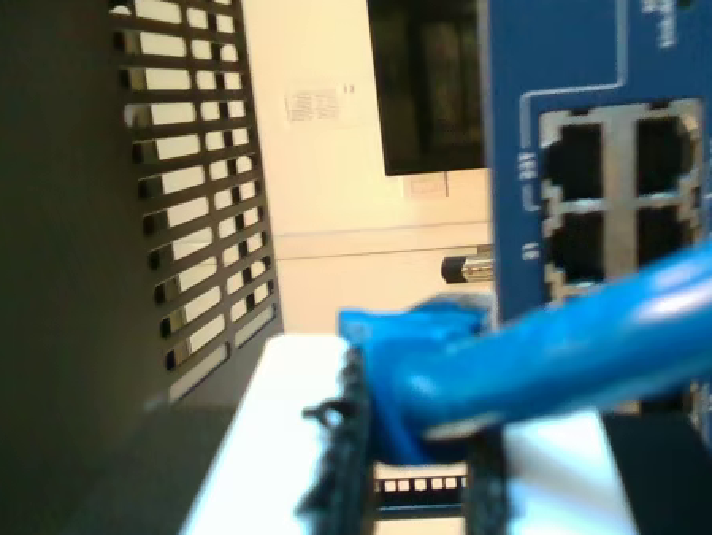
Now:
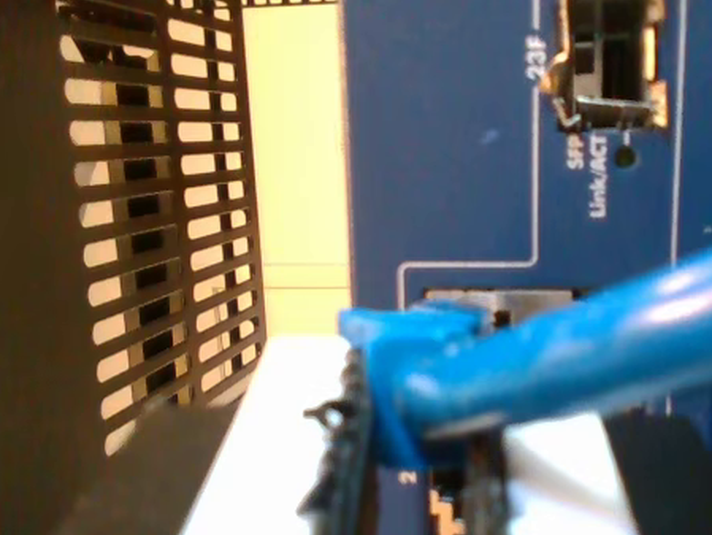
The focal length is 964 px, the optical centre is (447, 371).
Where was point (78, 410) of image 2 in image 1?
[137, 330]
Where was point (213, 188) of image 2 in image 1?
[219, 134]
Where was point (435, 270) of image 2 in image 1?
[548, 96]
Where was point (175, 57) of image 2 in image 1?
[183, 10]
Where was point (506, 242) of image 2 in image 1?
[600, 69]
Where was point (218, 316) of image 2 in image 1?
[233, 255]
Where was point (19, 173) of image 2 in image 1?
[78, 112]
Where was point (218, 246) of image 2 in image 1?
[225, 191]
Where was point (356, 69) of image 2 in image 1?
out of view
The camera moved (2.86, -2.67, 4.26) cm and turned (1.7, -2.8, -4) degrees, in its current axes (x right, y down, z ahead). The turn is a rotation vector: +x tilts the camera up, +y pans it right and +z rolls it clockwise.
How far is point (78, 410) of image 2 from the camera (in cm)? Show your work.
In image 1: (137, 330)
Lens distortion: small
With the camera's turn undone = (137, 330) rotated by (-1.7, 2.8, 4) degrees = (191, 339)
Disparity in x = 191 - 78 = 113 px
Pixels from centre = 191 - 447 = -256 px
Depth = (focal length * move right - pixels from centre * move ahead) / disparity = (964 * 2.86 - (-256) * 4.26) / 113 = (2757.04 - (-1090.56)) / 113 = 3847.6 / 113 = 34.0 cm
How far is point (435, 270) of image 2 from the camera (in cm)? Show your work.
In image 1: (548, 96)
Lens distortion: small
With the camera's turn undone = (548, 96) rotated by (-1.7, 2.8, 4) degrees = (613, 134)
Disparity in x = 613 - 435 = 178 px
Pixels from centre = 613 - 447 = 166 px
Depth = (focal length * move right - pixels from centre * move ahead) / disparity = (964 * 2.86 - 166 * 4.26) / 178 = (2757.04 - 707.16) / 178 = 2049.88 / 178 = 11.5 cm
